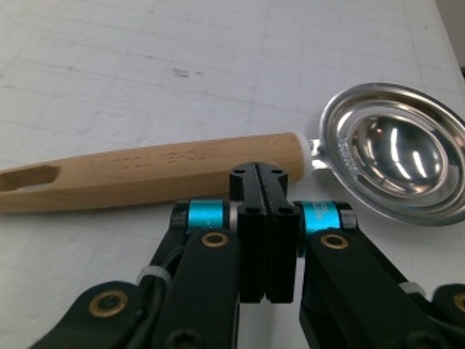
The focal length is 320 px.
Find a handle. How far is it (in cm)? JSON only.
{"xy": [135, 175], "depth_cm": 11.4}
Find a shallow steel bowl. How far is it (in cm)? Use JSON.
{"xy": [404, 153], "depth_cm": 14.9}
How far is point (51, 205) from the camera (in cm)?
11.2
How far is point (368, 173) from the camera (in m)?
0.140
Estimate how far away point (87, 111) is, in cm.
14.6
